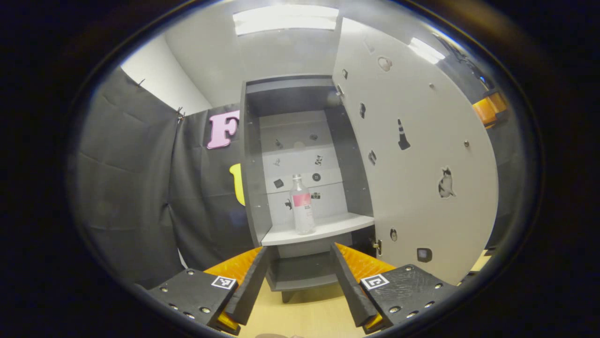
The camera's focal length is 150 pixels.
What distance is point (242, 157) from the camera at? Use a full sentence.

By my estimate, point (242, 157) is 40.7 cm from the camera.

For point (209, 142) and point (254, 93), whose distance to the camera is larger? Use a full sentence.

Given point (209, 142) and point (254, 93), the farther one from the lens is point (209, 142).

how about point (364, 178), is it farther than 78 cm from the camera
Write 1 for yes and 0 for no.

0

